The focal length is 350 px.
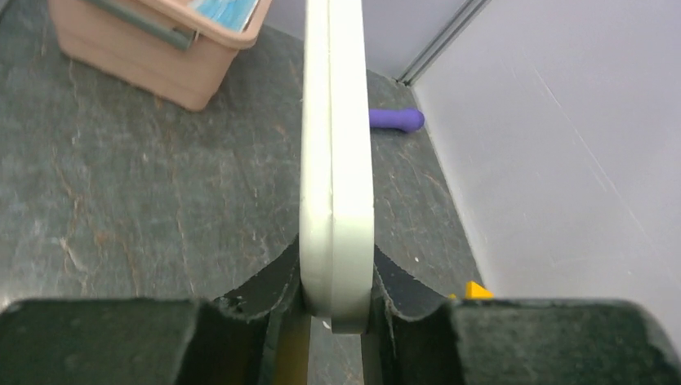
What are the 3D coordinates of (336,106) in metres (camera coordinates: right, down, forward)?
(-0.001, -0.024, 0.100)

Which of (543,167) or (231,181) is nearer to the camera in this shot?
(231,181)

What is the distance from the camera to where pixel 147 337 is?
37mm

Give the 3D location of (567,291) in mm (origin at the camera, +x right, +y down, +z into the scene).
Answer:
(344, 150, 530)

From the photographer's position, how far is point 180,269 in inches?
13.79

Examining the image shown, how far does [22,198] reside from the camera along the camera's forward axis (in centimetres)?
30.9

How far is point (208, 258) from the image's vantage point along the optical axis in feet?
1.221

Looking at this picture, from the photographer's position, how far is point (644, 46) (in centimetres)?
50.5

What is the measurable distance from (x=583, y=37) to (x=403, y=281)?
0.681 metres

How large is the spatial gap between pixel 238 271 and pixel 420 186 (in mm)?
396

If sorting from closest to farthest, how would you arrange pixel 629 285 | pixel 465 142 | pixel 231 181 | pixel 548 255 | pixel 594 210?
pixel 231 181, pixel 629 285, pixel 594 210, pixel 548 255, pixel 465 142

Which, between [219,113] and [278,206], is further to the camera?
[219,113]

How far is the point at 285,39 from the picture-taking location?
2.241ft

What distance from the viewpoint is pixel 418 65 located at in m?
0.886

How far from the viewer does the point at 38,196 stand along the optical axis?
317mm

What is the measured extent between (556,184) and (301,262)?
0.601 meters

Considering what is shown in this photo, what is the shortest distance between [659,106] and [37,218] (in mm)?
735

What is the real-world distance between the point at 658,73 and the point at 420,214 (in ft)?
1.264

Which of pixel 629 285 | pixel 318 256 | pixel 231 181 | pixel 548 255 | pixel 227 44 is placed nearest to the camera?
pixel 318 256

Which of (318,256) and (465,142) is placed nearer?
(318,256)

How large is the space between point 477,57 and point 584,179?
1.166 ft

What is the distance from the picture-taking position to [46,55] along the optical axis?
0.395 m

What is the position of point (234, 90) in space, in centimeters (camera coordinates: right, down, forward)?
(-15.9, -15.4, 53.0)
